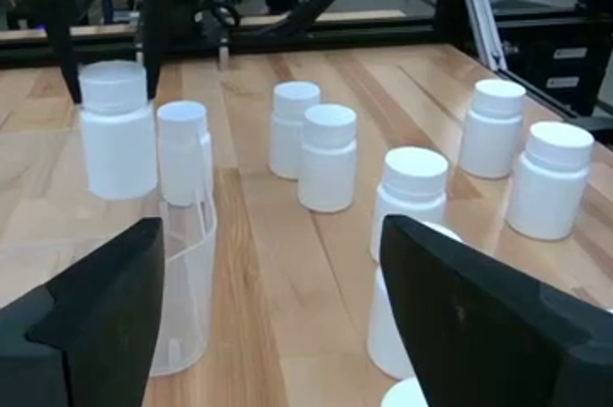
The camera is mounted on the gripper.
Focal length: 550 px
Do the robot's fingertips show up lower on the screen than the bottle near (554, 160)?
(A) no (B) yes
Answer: (B)
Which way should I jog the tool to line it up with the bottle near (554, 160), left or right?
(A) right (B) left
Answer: (A)
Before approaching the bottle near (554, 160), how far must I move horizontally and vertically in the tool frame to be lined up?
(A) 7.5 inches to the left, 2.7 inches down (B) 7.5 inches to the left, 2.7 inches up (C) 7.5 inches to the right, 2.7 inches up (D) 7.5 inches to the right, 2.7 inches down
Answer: (D)
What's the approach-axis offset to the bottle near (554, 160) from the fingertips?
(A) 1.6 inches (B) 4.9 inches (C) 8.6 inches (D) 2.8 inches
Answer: (C)
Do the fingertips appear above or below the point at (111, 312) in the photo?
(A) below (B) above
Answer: (B)
